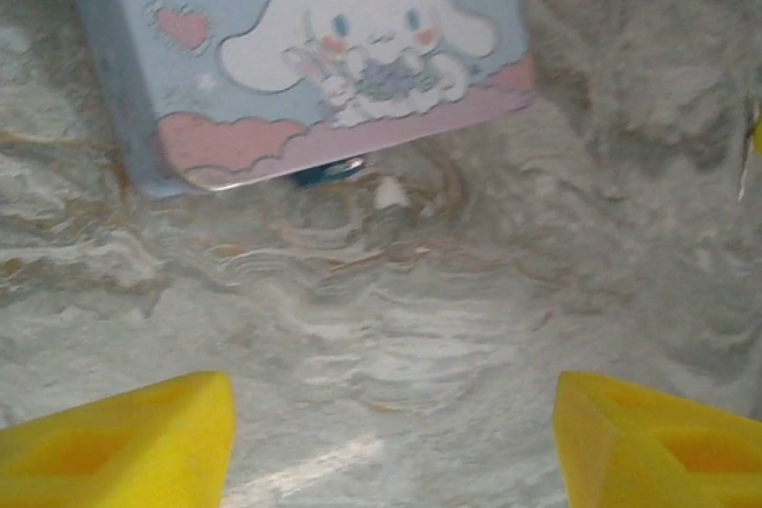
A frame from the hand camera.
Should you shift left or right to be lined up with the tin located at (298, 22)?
left

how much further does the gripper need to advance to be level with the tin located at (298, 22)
12.2 cm

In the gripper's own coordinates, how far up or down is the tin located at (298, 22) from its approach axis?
up by 4.8 cm

